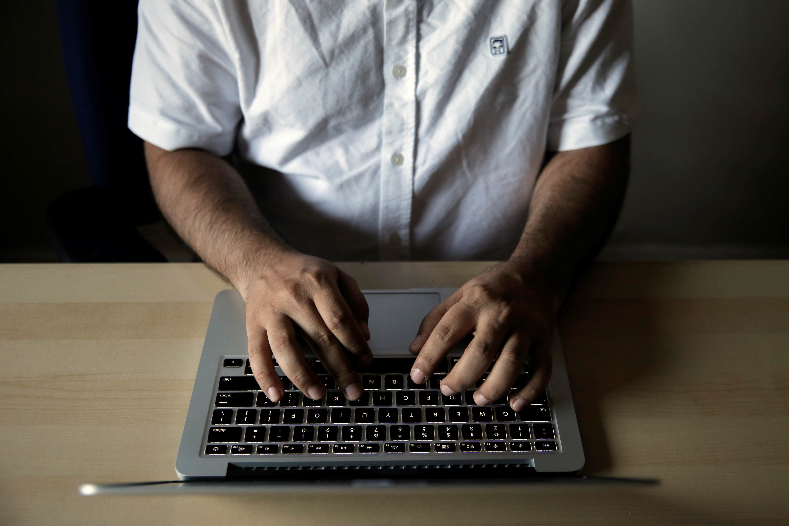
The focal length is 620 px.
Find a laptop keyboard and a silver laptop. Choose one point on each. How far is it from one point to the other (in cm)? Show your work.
Laptop keyboard: pixel (370, 417), depth ≈ 50.5 cm
Silver laptop: pixel (368, 421), depth ≈ 50.3 cm
Difference in the image plane ≈ 0.3 cm
Depth difference = 50.5 - 50.3 = 0.2 cm
Distance = √(difference in the image plane² + depth difference²) = √(0.3² + 0.2²) = 0.4 cm
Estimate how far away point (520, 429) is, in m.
0.51
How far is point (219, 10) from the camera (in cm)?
62.9
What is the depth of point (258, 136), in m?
0.75
